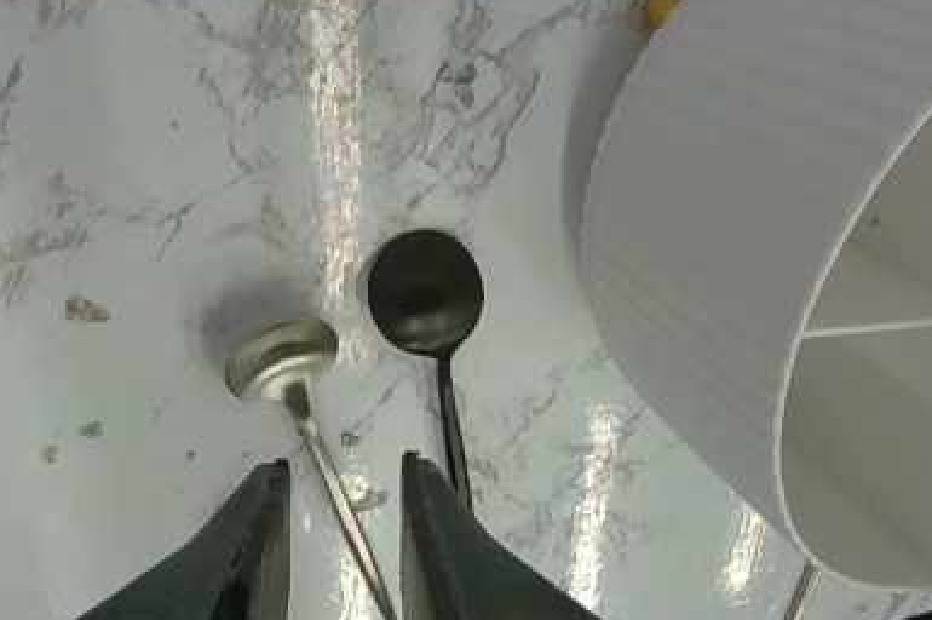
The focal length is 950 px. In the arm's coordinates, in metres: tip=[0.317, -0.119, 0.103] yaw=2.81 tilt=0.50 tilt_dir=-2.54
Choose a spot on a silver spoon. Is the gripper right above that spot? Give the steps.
Silver spoon: at (286, 359)
Where the gripper would land: (225, 265)
Error right in the picture ≈ 0.012 m
Error up in the picture ≈ -0.021 m
Picture right, in the arm's axes = (cos(yaw), sin(yaw)) = (cos(2.81), sin(2.81)) = (-0.946, 0.326)
Picture up, in the arm's axes = (-sin(yaw), cos(yaw)) = (-0.326, -0.946)
Move = error right × picture right + error up × picture up = 0.012 × (-0.946, 0.326) + (-0.021) × (-0.326, -0.946) = (-0.005, 0.024) m
New position = tip + move = (0.317, -0.119) + (-0.005, 0.024) = (0.312, -0.095) m
Length of the move = √((-0.005)² + 0.024²) = 0.025 m
Lined up (within 0.02 m)? 0.025 ≥ 0.02, so no
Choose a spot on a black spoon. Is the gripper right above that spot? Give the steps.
Black spoon: at (424, 286)
Where the gripper would land: (225, 265)
Error right in the picture ≈ 0.050 m
Error up in the picture ≈ -0.009 m
Picture right, in the arm's axes = (cos(yaw), sin(yaw)) = (cos(2.81), sin(2.81)) = (-0.946, 0.326)
Picture up, in the arm's axes = (-sin(yaw), cos(yaw)) = (-0.326, -0.946)
Move = error right × picture right + error up × picture up = 0.050 × (-0.946, 0.326) + (-0.009) × (-0.326, -0.946) = (-0.044, 0.025) m
New position = tip + move = (0.317, -0.119) + (-0.044, 0.025) = (0.273, -0.094) m
Length of the move = √((-0.044)² + 0.025²) = 0.051 m
Lined up (within 0.02 m)? 0.051 ≥ 0.02, so no
